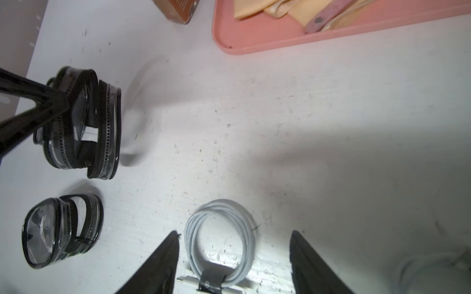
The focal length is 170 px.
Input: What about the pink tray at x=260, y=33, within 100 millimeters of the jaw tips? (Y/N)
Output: N
